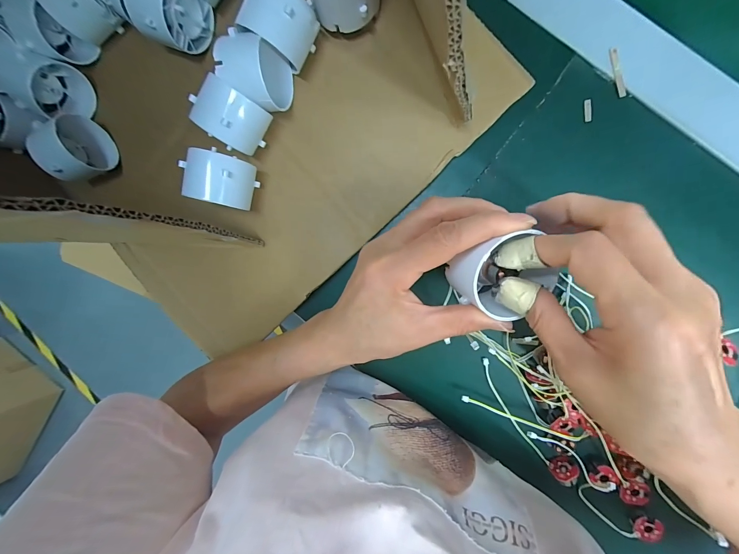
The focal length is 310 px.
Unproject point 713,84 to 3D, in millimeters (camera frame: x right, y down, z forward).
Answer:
(228, -127, 207)

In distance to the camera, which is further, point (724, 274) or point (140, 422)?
point (724, 274)

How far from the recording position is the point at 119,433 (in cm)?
17.7

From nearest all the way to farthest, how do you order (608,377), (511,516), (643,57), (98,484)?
(608,377)
(98,484)
(511,516)
(643,57)

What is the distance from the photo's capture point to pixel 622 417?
0.443 ft

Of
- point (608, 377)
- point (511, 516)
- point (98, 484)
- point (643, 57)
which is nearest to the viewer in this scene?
point (608, 377)

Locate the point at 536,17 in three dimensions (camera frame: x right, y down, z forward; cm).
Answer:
(11.8, -18.3, 22.1)

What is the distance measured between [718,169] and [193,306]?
41.5 centimetres

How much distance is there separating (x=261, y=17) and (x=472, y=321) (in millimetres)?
235

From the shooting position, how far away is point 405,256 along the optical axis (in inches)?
6.35

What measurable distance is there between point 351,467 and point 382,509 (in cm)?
3.2

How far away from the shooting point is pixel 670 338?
11.3 cm

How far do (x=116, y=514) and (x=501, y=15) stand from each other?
0.381 metres

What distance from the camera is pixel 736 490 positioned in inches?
5.08

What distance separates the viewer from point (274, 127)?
254 mm

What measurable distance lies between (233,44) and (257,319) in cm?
21.0

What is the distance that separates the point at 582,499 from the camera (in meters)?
0.257

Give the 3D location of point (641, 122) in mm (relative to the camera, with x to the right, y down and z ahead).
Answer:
(189, -107, 217)

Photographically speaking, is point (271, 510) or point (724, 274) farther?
point (724, 274)

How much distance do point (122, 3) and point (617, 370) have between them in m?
0.379

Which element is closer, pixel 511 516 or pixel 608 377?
pixel 608 377

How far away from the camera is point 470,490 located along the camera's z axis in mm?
195

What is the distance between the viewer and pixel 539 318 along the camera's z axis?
0.501ft
